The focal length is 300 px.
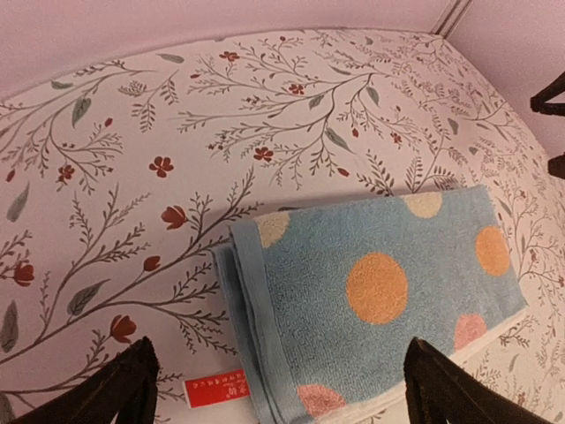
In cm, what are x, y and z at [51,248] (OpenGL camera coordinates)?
(-14.0, -2.5, -14.7)

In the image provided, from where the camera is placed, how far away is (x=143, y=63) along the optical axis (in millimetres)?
237

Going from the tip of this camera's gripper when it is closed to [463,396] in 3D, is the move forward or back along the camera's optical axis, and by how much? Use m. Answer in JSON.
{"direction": "back", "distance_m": 0.038}

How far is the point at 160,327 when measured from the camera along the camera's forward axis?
0.480 feet

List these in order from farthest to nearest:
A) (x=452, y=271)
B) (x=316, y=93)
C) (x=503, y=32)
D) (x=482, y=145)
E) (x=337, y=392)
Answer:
(x=503, y=32), (x=482, y=145), (x=316, y=93), (x=452, y=271), (x=337, y=392)

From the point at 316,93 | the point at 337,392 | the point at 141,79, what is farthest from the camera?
the point at 316,93

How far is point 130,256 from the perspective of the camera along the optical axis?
16.0cm

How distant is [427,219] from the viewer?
20.8cm

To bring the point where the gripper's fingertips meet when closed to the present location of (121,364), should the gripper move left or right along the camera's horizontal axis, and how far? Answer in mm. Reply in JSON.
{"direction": "left", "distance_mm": 47}

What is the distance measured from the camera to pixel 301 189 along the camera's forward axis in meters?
0.213

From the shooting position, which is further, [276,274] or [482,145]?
[482,145]

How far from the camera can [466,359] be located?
0.571 ft

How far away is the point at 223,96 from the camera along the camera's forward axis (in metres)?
0.239

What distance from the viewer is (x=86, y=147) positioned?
18.3 centimetres

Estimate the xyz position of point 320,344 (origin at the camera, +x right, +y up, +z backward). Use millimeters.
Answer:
(22, -74, -152)

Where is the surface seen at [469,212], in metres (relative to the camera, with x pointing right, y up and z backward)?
(0.164, -0.004, -0.226)

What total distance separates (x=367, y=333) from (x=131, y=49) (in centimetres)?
31.4

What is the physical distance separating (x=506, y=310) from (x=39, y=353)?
1.089 feet

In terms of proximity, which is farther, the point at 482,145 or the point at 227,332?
the point at 482,145

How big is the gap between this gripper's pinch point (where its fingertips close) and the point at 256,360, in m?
0.060

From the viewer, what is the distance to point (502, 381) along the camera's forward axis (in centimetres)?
17.7

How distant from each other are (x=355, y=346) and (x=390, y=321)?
0.029m

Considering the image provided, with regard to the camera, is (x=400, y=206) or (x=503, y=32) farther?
(x=503, y=32)

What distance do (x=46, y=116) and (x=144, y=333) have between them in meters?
0.189

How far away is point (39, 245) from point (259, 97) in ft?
0.671

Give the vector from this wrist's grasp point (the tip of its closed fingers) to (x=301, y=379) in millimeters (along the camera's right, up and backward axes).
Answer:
(11, -42, -52)
